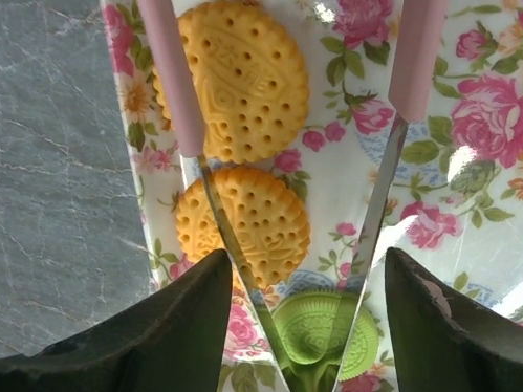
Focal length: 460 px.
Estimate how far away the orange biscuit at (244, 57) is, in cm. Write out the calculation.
Physical span: about 4.5 cm
Opposite edges: (233, 1), (265, 157)
Apparent span = sqrt((265 - 233)^2 + (157 - 1)^2) = 159 px
Distance from the camera = focal length * physical span / apparent span = 460 * 4.5 / 159 = 13.0 cm
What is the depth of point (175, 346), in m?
0.088
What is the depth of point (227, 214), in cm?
15.4
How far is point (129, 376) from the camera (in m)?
0.066
